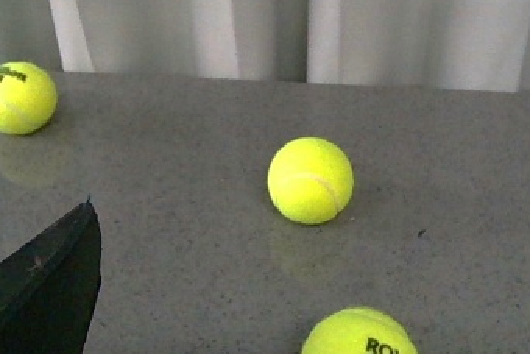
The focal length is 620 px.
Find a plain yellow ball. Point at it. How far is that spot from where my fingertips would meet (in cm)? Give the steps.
Where the fingertips would meet: at (347, 224), depth ≈ 10.0 cm
Plain yellow ball: at (19, 97), depth ≈ 56.7 cm
Forward = object depth - fingertip depth = 56.7 - 10.0 = 46.7 cm
Right of the fingertips ≈ -26.3 cm
Down from the fingertips ≈ -1.1 cm
Distance = √(forward² + right² + down²) = √(46.7² + (-26.3)² + (-1.1)²) = 53.6 cm
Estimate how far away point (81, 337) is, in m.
0.09
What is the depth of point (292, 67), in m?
0.72
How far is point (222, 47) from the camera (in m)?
0.69
